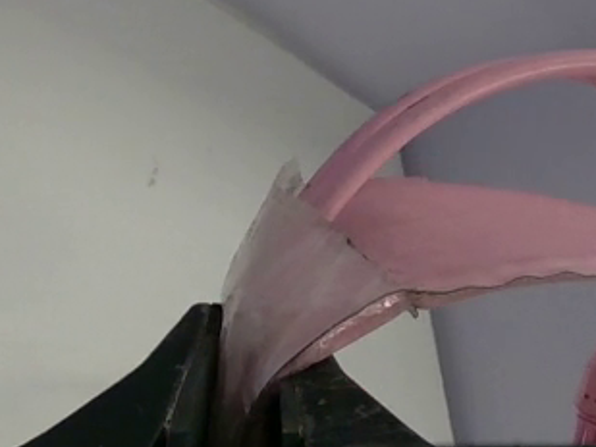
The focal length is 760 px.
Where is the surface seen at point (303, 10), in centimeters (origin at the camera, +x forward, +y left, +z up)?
(72.1, -0.5, 20.2)

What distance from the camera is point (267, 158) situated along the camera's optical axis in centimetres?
65.9

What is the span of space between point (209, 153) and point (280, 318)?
478mm

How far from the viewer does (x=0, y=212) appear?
15.81 inches

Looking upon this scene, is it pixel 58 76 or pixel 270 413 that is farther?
pixel 58 76

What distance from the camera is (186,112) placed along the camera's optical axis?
57.5cm

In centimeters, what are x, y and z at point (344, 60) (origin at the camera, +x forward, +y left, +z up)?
(81.9, -4.9, 17.5)

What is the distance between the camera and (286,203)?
0.138 meters

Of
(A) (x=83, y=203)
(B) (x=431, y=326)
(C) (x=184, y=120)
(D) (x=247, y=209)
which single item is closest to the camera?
(A) (x=83, y=203)

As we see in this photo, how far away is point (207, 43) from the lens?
0.629 m

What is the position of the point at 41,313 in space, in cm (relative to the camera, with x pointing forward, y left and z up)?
(40.5, 13.9, -4.9)

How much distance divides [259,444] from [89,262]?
360 millimetres

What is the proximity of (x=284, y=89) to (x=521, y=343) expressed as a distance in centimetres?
38.6

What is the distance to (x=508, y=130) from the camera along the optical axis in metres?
0.901

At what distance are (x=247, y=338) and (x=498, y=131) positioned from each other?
839 mm

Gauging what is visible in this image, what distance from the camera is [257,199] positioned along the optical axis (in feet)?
2.059

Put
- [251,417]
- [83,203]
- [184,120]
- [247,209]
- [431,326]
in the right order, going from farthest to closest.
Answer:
[431,326] > [247,209] > [184,120] > [83,203] > [251,417]

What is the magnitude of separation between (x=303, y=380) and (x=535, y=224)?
0.061m

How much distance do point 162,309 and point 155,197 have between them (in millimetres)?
78

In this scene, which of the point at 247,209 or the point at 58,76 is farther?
the point at 247,209

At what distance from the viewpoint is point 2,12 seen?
1.461ft

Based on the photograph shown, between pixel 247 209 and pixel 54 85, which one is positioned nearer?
pixel 54 85

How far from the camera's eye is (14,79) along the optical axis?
0.437 metres
